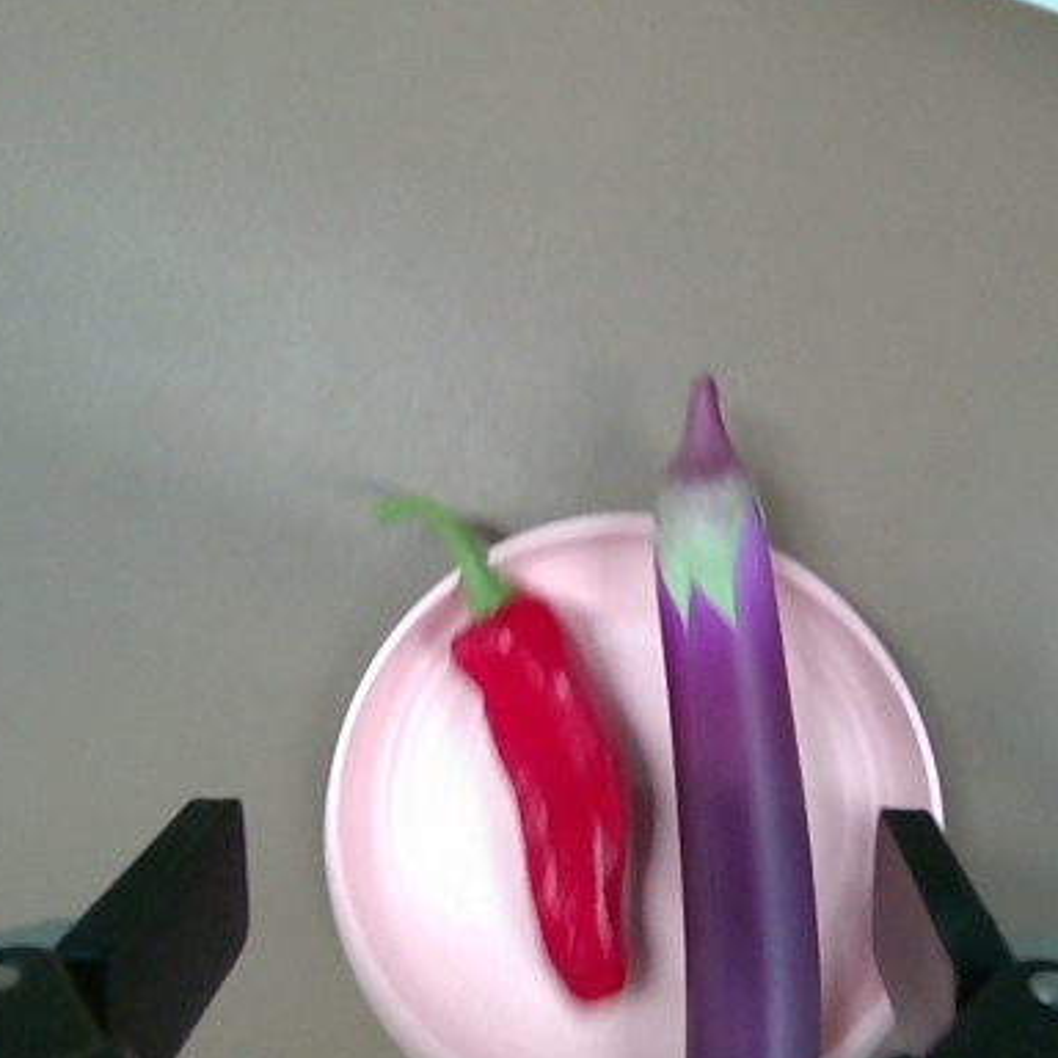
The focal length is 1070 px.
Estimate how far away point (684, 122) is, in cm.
38.1
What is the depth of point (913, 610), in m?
0.363
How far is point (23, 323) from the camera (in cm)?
38.9
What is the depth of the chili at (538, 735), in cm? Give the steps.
True size ≈ 15.5 cm
Endpoints: (453, 513), (628, 966)
Size in the image = √((628 - 453)² + (966 - 513)²) = 486 px
Distance from the camera = focal length · true size / size in the image = 1070 · 15.5 / 486 = 34.1 cm
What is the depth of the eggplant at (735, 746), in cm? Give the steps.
True size ≈ 3.6 cm
Endpoints: (674, 750), (798, 743)
Size in the image = √((798 - 674)² + (750 - 743)²) = 124 px
Distance from the camera = focal length · true size / size in the image = 1070 · 3.6 / 124 = 31.1 cm
